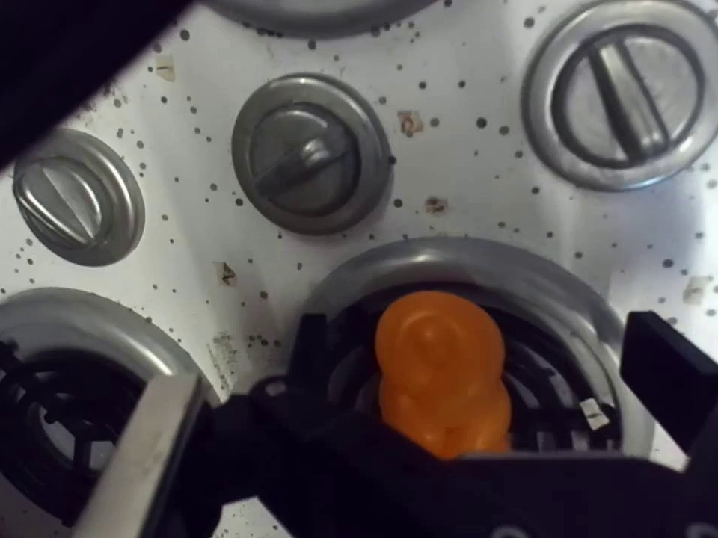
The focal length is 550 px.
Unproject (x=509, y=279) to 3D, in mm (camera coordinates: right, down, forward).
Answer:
(48, 3, 171)

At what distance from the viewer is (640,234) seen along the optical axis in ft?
0.534

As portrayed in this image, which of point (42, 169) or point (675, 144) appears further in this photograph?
point (42, 169)

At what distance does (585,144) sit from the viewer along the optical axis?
15.2cm

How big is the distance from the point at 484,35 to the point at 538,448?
0.131m

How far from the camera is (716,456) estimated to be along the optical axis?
0.083 metres

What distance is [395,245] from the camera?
0.608ft

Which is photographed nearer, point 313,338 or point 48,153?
point 313,338

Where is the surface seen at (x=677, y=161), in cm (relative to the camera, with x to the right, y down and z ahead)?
(8.8, -3.0, 14.8)

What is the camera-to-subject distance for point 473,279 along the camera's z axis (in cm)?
17.4

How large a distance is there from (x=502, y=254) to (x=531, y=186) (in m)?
0.023

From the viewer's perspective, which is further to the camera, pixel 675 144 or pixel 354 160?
pixel 354 160

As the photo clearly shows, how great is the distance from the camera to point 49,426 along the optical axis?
0.849 feet

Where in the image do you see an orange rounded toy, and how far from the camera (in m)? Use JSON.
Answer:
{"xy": [440, 366], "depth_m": 0.147}

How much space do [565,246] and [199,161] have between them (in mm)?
129

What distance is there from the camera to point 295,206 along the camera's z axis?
0.184m

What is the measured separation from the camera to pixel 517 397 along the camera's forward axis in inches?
6.94

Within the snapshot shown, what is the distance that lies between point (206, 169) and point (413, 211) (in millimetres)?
76
